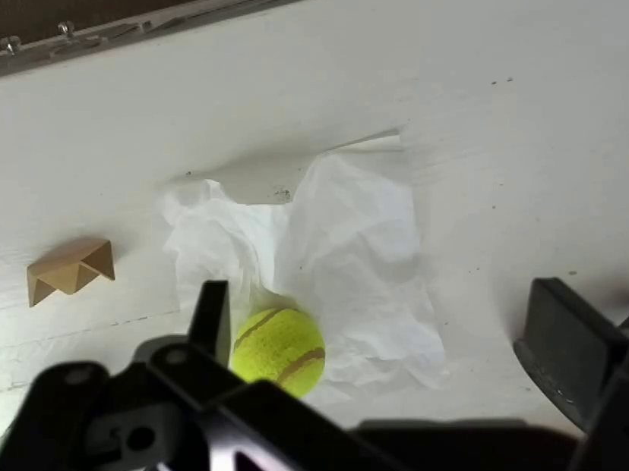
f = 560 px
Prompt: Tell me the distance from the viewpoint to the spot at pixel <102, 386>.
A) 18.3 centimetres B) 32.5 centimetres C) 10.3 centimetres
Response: C

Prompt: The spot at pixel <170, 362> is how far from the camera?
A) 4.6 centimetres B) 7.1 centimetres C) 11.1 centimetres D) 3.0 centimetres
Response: C

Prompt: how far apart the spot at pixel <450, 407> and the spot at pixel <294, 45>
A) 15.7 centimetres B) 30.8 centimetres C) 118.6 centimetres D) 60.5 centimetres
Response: B

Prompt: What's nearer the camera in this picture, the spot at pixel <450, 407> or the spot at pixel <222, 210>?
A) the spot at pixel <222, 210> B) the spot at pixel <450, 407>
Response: A

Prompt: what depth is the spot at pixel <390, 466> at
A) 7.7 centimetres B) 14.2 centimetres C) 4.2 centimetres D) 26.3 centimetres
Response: A

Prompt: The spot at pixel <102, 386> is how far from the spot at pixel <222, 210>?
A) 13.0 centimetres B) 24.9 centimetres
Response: B

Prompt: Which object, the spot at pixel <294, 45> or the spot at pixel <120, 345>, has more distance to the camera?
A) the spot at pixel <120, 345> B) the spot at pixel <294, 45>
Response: A

